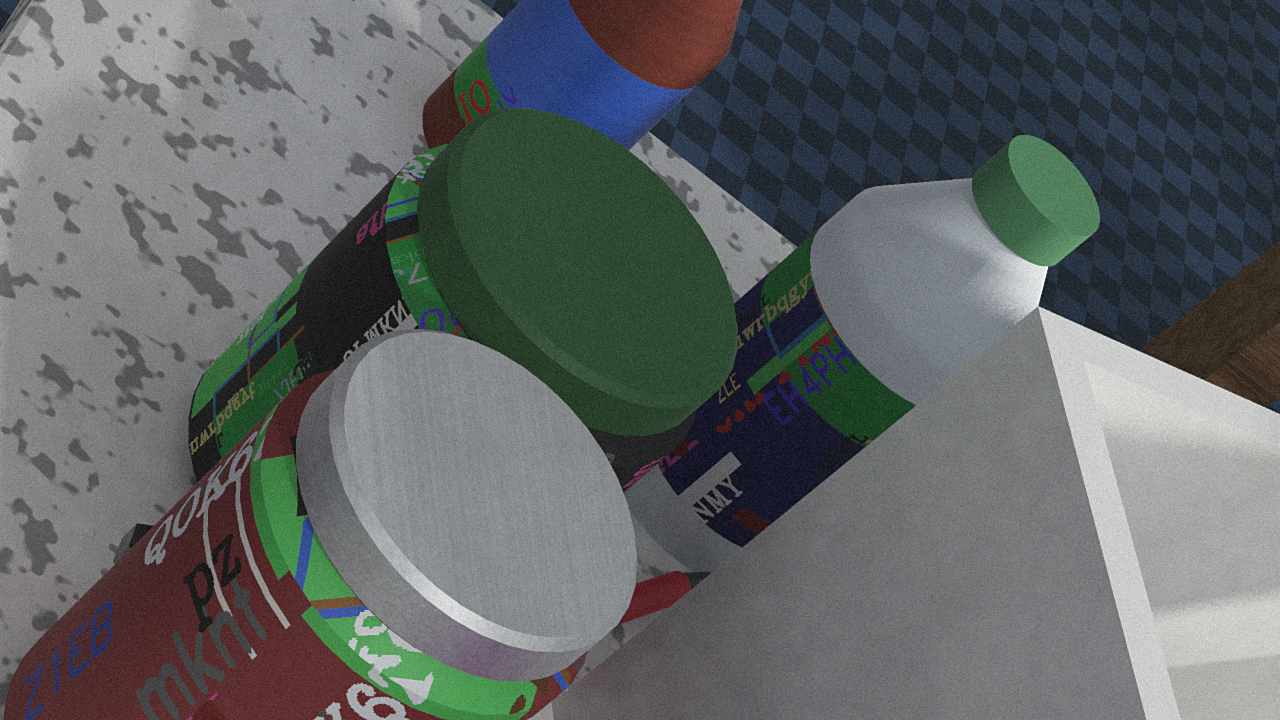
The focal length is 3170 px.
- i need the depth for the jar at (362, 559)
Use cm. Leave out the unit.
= 57.0
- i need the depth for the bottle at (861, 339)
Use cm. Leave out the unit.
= 77.1
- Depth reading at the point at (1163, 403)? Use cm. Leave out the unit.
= 67.7
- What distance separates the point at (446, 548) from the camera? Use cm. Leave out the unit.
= 57.6
